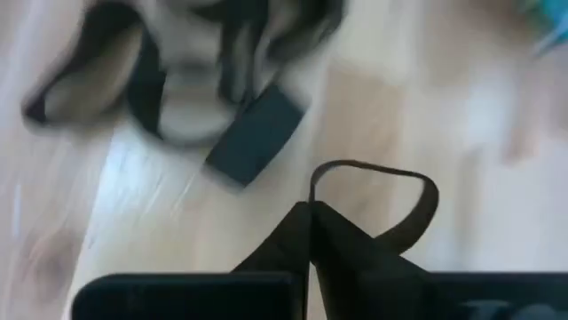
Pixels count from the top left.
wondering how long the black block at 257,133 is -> around 4.4 cm
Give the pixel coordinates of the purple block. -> not found
